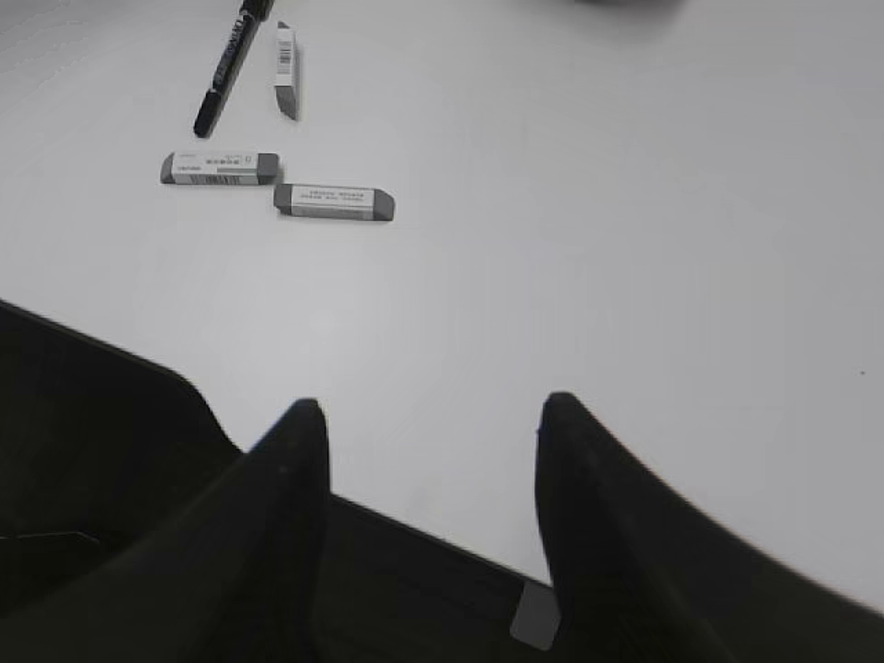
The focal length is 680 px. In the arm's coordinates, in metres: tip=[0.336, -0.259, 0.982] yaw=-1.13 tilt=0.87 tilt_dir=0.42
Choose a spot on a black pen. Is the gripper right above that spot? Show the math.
Black pen: at (235, 51)
Going straight down, the gripper lands at: (412, 607)
Gap right in the picture ≈ -0.110 m
Gap up in the picture ≈ 0.285 m
Picture right, in the arm's axes = (cos(yaw), sin(yaw)) = (cos(-1.13), sin(-1.13)) = (0.427, -0.904)
Picture up, in the arm's axes = (-sin(yaw), cos(yaw)) = (0.904, 0.427)
Move = gap right × picture right + gap up × picture up = -0.110 × (0.427, -0.904) + 0.285 × (0.904, 0.427) = (0.211, 0.221) m
Target = tip + move = (0.336, -0.259) + (0.211, 0.221) = (0.547, -0.038) m
Length of the move = √(0.211² + 0.221²) = 0.306 m
Lined up (within 0.02 m)? 0.306 ≥ 0.02, so no
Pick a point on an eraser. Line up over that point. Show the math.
Eraser: at (314, 200)
Going straight down, the gripper lands at: (412, 607)
Gap right in the picture ≈ -0.057 m
Gap up in the picture ≈ 0.179 m
Picture right, in the arm's axes = (cos(yaw), sin(yaw)) = (cos(-1.13), sin(-1.13)) = (0.427, -0.904)
Picture up, in the arm's axes = (-sin(yaw), cos(yaw)) = (0.904, 0.427)
Move = gap right × picture right + gap up × picture up = -0.057 × (0.427, -0.904) + 0.179 × (0.904, 0.427) = (0.137, 0.128) m
Target = tip + move = (0.336, -0.259) + (0.137, 0.128) = (0.473, -0.131) m
Length of the move = √(0.137² + 0.128²) = 0.187 m
Lined up to begin with (within 0.02 m)? 0.187 ≥ 0.02, so no
